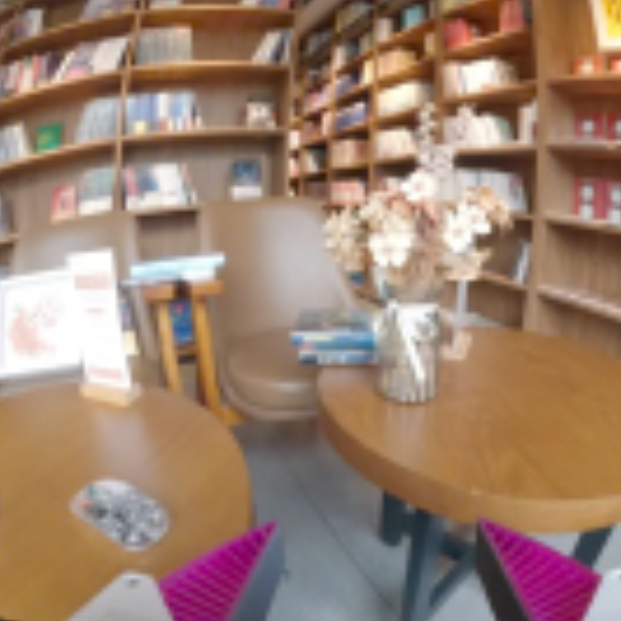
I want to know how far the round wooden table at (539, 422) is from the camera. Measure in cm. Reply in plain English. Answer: The camera is separated from the round wooden table at (539, 422) by 45.7 centimetres.
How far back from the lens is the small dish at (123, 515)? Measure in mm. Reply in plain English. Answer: The range from the camera to the small dish at (123, 515) is 308 millimetres.
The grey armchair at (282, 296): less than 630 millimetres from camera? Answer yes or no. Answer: No
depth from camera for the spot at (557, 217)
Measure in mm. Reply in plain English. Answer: In camera coordinates, the spot at (557, 217) has a depth of 1723 millimetres.
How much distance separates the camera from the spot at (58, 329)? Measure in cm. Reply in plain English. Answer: The distance between the lens and the spot at (58, 329) is 98.7 centimetres.
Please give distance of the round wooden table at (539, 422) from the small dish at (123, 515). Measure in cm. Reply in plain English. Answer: The actual distance between the round wooden table at (539, 422) and the small dish at (123, 515) is close to 49.7 centimetres.
